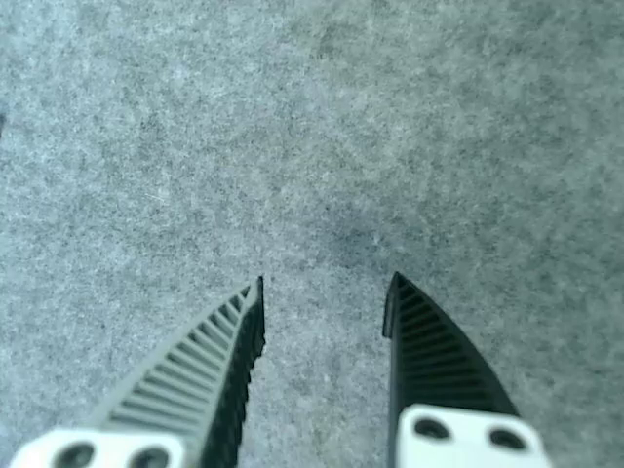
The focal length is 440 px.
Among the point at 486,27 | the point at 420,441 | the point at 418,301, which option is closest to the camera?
the point at 420,441

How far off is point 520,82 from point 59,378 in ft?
0.681

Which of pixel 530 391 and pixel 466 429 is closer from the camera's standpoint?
pixel 466 429

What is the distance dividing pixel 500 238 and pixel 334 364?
0.075 m

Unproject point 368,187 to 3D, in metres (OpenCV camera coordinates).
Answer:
(0.021, -0.017, 0.158)

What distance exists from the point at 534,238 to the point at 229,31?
130mm

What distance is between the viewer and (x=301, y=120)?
158mm

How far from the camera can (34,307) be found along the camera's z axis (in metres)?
0.178

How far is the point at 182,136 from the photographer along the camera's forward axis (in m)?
0.164

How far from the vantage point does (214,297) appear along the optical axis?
0.556ft

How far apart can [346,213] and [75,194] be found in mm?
105

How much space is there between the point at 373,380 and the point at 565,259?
8.0cm

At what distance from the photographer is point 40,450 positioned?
0.070m

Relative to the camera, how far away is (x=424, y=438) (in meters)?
0.071

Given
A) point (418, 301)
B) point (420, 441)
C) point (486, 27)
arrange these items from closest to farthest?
point (420, 441), point (418, 301), point (486, 27)

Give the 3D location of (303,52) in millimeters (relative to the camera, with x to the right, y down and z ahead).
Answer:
(-2, -65, 156)

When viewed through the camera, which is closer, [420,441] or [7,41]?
[420,441]

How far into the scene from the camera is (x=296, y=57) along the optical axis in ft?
0.514

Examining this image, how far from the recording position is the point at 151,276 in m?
0.172

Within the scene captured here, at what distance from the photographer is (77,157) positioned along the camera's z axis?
170mm

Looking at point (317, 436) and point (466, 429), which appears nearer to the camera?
point (466, 429)

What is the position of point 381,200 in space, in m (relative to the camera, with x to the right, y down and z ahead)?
(0.026, -0.013, 0.157)
